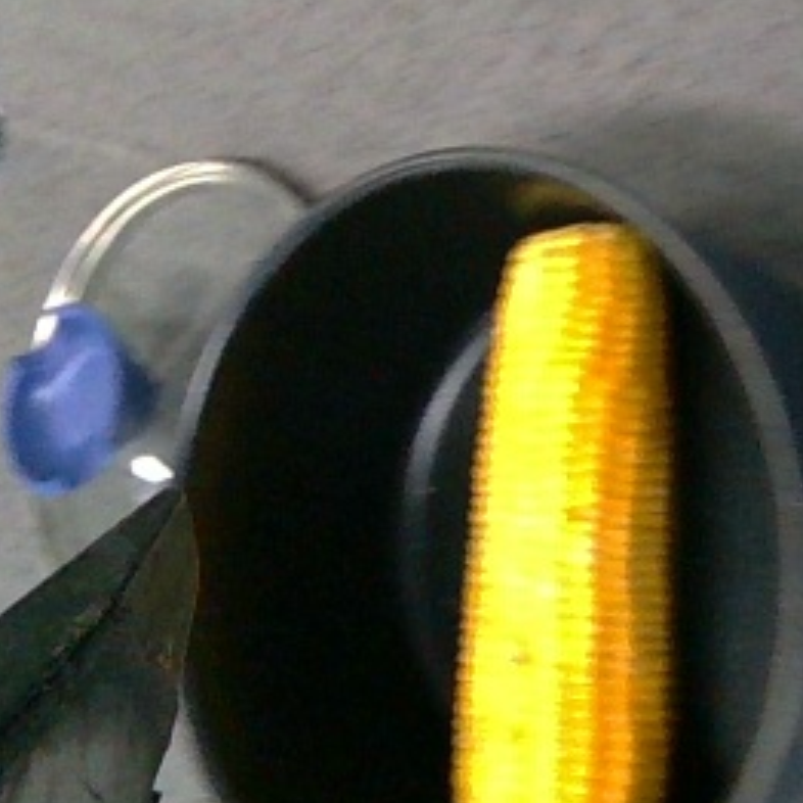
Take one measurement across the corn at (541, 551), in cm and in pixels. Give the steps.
Physical span ~ 4.6 cm
Endpoints: (470, 551), (669, 551)
Span in the image = 669 - 470 = 199 px
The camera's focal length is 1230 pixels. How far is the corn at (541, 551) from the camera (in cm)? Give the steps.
Distance = focal length * physical span / span in the image = 1230 * 4.6 / 199 = 28.4 cm
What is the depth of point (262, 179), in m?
0.41
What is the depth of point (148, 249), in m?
0.45
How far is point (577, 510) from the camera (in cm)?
27.5
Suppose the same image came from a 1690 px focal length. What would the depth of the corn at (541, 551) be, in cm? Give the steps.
Distance = focal length * physical span / span in the image = 1690 * 4.6 / 199 = 39.1 cm
